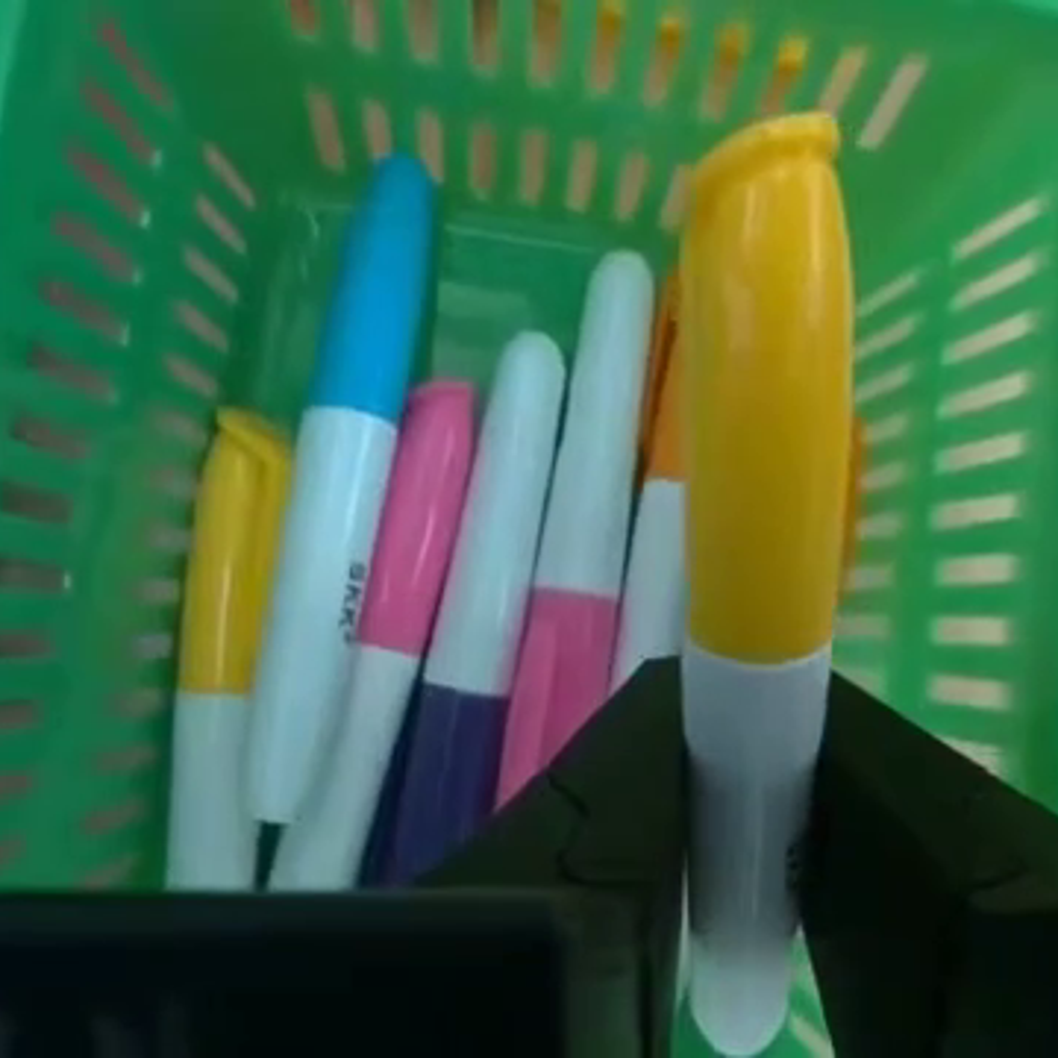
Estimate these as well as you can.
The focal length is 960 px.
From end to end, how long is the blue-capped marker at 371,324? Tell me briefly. Around 89 mm, longest side.
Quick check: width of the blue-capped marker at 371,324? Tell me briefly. It measures about 11 mm.
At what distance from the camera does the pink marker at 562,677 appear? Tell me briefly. Close to 129 mm.
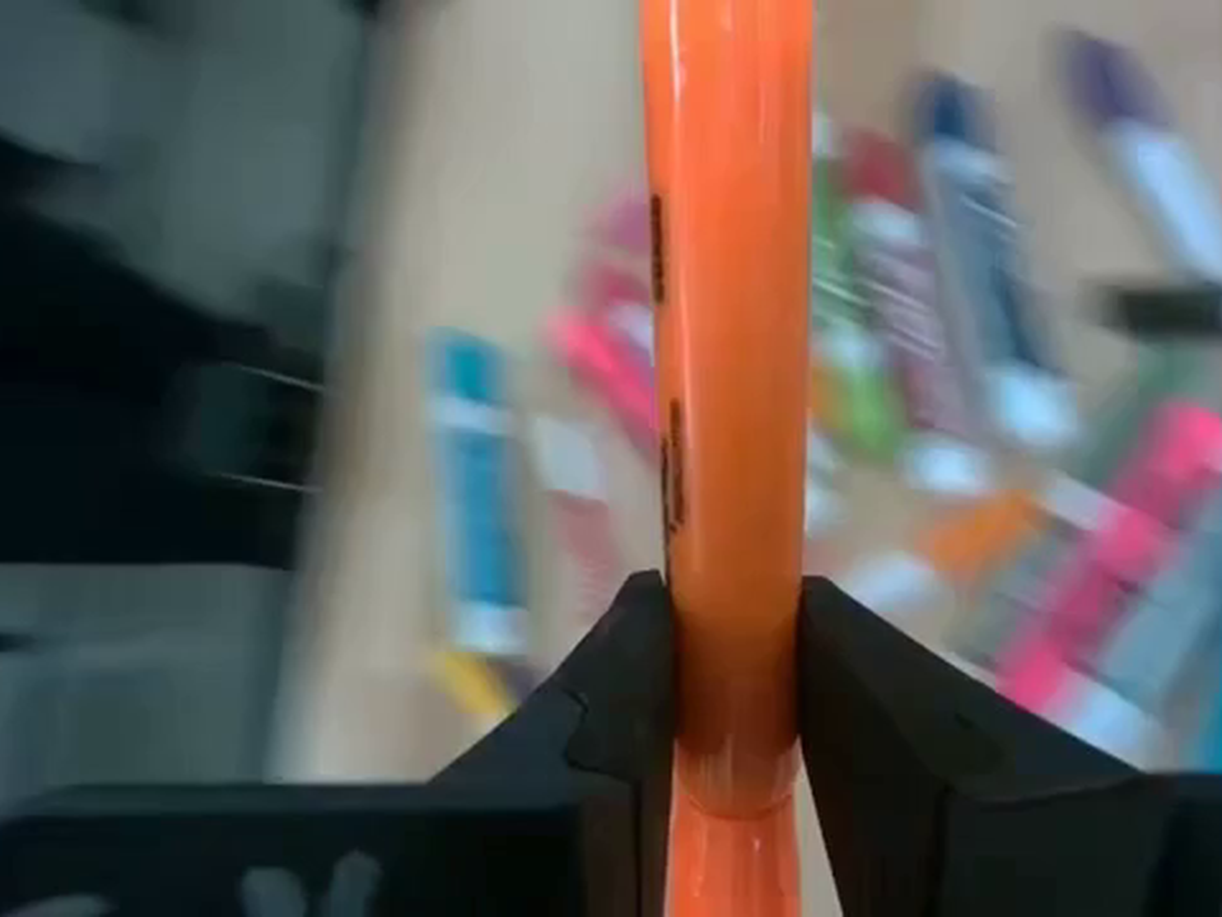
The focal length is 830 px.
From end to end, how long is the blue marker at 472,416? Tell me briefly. Around 125 mm, longest side.
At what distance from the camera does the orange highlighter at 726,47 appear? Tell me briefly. Close to 77 mm.
